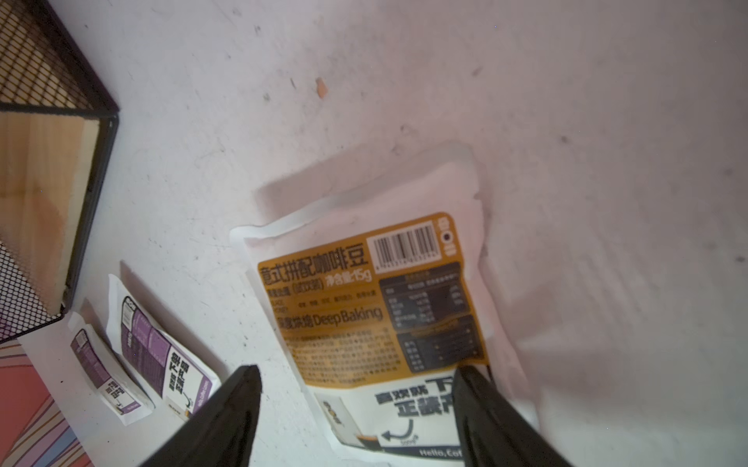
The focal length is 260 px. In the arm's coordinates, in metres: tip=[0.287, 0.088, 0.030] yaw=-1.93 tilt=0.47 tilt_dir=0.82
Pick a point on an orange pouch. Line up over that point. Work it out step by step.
Orange pouch: at (363, 308)
Where the gripper would land: (375, 361)
Error right in the picture ≈ -0.006 m
Error up in the picture ≈ 0.021 m
Picture right, in the arm's axes = (cos(yaw), sin(yaw)) = (cos(-1.93), sin(-1.93)) = (-0.352, -0.936)
Picture up, in the arm's axes = (-sin(yaw), cos(yaw)) = (0.936, -0.352)
Move = error right · picture right + error up · picture up = -0.006 · (-0.352, -0.936) + 0.021 · (0.936, -0.352) = (0.022, -0.002) m
New position = tip + move = (0.287, 0.088) + (0.022, -0.002) = (0.309, 0.086) m
Distance to move = √(0.022² + (-0.002)²) = 0.022 m
Lined up before moving (within 0.02 m)? 0.022 ≥ 0.02, so no
